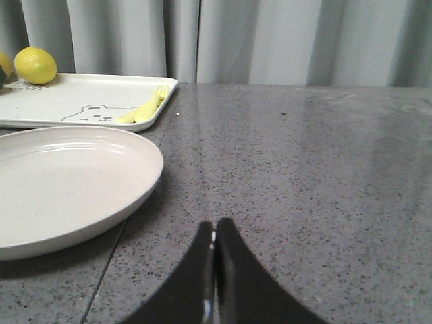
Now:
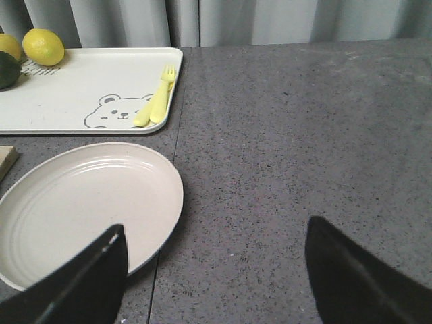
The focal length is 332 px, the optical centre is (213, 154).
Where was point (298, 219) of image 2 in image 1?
[305, 207]
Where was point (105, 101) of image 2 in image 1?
[89, 109]
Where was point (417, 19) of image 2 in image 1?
[410, 70]
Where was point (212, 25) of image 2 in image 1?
[210, 62]
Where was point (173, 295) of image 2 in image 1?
[134, 276]
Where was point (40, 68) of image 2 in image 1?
[27, 85]
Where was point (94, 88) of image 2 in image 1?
[80, 100]
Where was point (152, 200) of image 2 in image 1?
[124, 182]
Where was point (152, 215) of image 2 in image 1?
[120, 195]
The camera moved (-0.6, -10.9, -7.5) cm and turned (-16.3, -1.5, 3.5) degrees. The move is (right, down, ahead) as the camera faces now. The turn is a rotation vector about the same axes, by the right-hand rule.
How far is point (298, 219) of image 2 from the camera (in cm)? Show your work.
Same point in image 1: (305, 207)
Lens distortion: small
Without the rotation = (305, 207) rotated by (16.3, 1.5, -3.5) degrees = (314, 106)
Disparity in y = 106 − 219 = -113 px
Pixels from centre = 106 − 154 = -48 px
Depth = (focal length × move down − pixels from centre × move ahead) / disparity = (332 × (-10.9) − (-48) × (-7.5)) / (-113) = (-3618.8 − 360) / (-113) = -3978.8 / (-113) = 35.2 cm
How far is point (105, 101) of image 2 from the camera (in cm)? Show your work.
Same point in image 1: (89, 109)
Lens distortion: small
Without the rotation = (89, 109) rotated by (16.3, 1.5, -3.5) degrees = (84, 15)
Disparity in y = 15 − 101 = -86 px
Pixels from centre = 15 − 154 = -139 px
Depth = (focal length × move down − pixels from centre × move ahead) / disparity = (332 × (-10.9) − (-139) × (-7.5)) / (-86) = (-3618.8 − 1042.5) / (-86) = -4661.3 / (-86) = 54.2 cm
